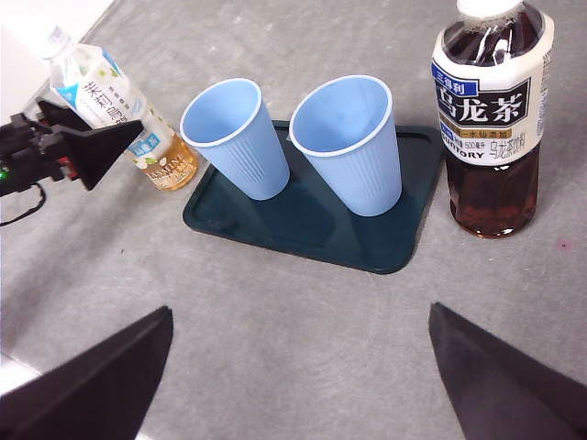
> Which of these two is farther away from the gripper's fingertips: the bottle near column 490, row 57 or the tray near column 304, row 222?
The tray
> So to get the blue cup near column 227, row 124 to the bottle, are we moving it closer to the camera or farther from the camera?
Closer
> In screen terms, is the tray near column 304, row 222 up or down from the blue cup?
Down
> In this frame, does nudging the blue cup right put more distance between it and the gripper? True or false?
False
